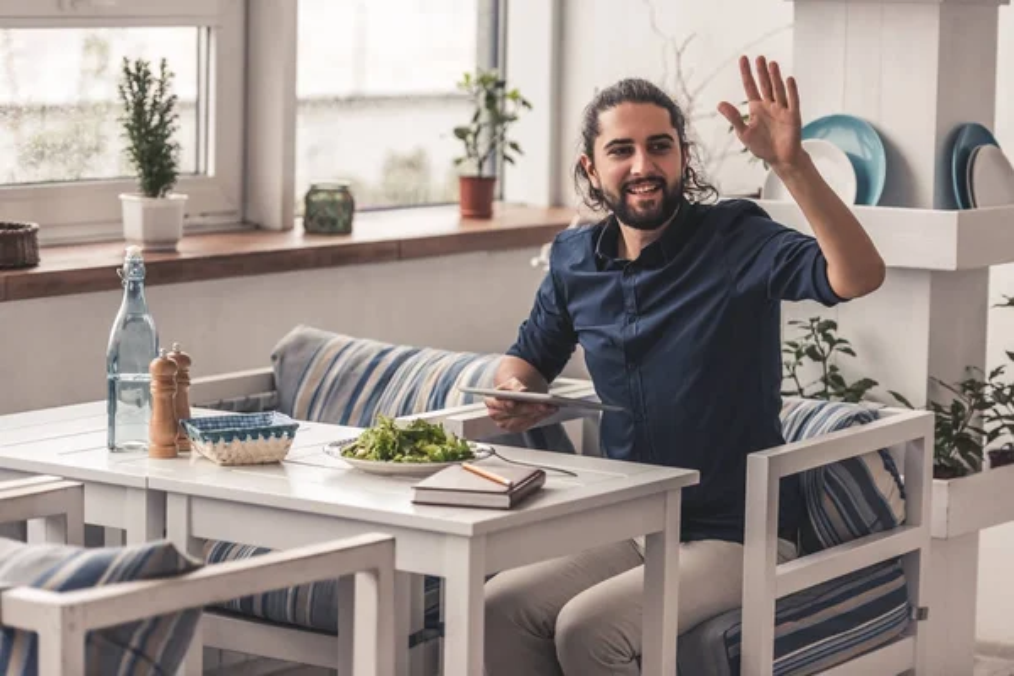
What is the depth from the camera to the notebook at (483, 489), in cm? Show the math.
Opposite edges: (420, 480), (540, 488)
Real size across the line of sight ≈ 15.6 cm
Apparent size = √((540 − 420)² + (488 − 480)²) = 120 px
Focal length ≈ 2540 px
Depth = focal length × real size ÷ apparent size = 2540 × 15.6 ÷ 120 = 330.2 cm
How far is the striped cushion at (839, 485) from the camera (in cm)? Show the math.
Opposite edges: (809, 398), (809, 553)
Real size across the line of sight ≈ 26.2 cm
Apparent size = 553 − 398 = 155 px
Depth = focal length × real size ÷ apparent size = 2540 × 26.2 ÷ 155 = 429.3 cm
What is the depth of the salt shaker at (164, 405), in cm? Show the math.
Opposite edges: (163, 354), (162, 458)
Real size across the line of sight ≈ 15.2 cm
Apparent size = √((163 − 162)² + (458 − 354)²) = 104 px
Depth = focal length × real size ÷ apparent size = 2540 × 15.2 ÷ 104 = 371.2 cm
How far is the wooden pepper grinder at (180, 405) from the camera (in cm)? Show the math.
Opposite edges: (178, 344), (189, 450)
Real size across the line of sight ≈ 15.9 cm
Apparent size = √((189 − 178)² + (450 − 344)²) = 107 px
Depth = focal length × real size ÷ apparent size = 2540 × 15.9 ÷ 107 = 377.4 cm
